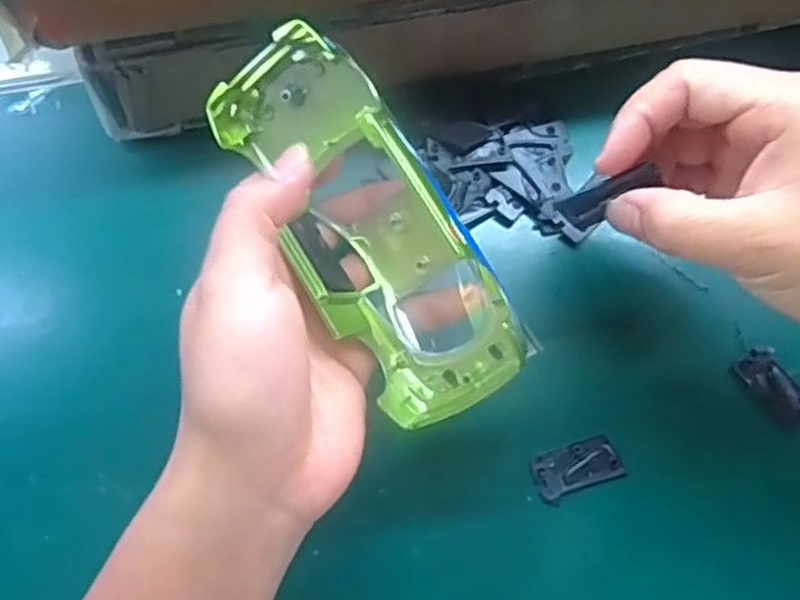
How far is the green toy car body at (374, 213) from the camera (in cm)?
25.0
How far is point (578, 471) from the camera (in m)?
0.280
